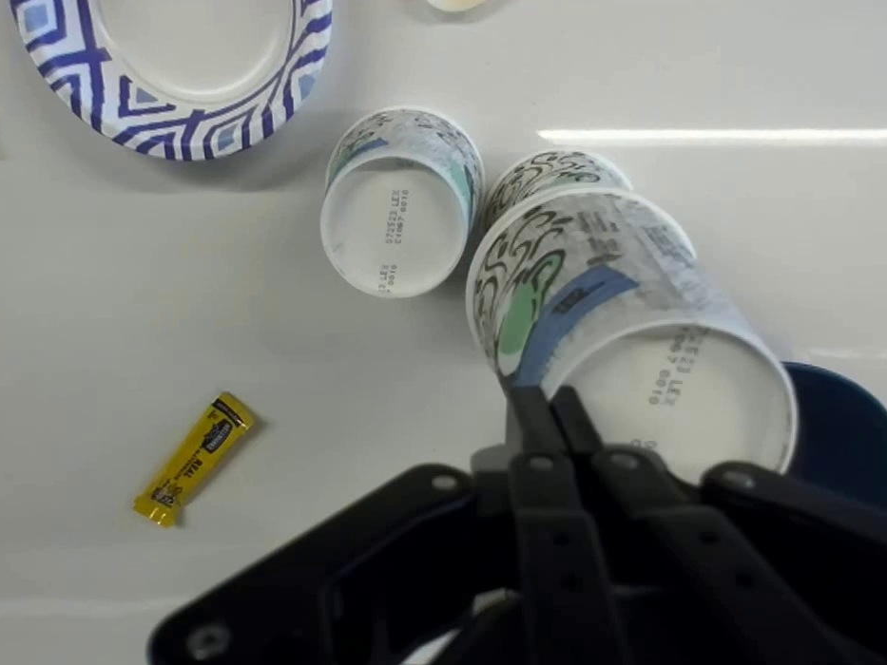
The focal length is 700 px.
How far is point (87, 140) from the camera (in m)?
0.38
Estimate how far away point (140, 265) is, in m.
0.41
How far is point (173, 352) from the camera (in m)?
0.43
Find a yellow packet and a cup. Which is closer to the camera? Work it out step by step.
Yellow packet: at (228, 419), depth ≈ 43.7 cm
Cup: at (405, 167), depth ≈ 28.1 cm
Compare the depths: 28.1 < 43.7
Answer: cup
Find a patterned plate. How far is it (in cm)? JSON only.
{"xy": [169, 129], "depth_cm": 35.3}
